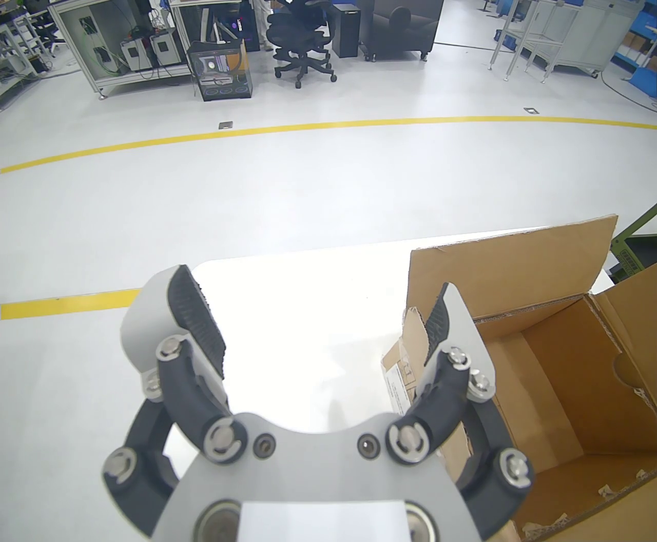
Question: What's the 3D distance pixel (168, 45) to pixel (572, 210) (cm)?
Answer: 375 cm.

Question: Tell me: pixel (111, 321) or pixel (247, 266), which is nearer the camera?
Answer: Pixel (247, 266).

Question: Depth of pixel (52, 289) from the viewer (cm)?
Answer: 122 cm.

Question: How far into the scene is pixel (572, 210), counting from the camera (cm)?
Answer: 153 cm.

Question: Camera distance of pixel (168, 45) (cm)?
Answer: 222 cm.

Question: Which one is less deep in the scene, pixel (547, 496) or pixel (385, 90)?
Answer: Pixel (547, 496).

Question: Find the distance between pixel (111, 321) and pixel (247, 266). Use cm.
Answer: 103 cm.

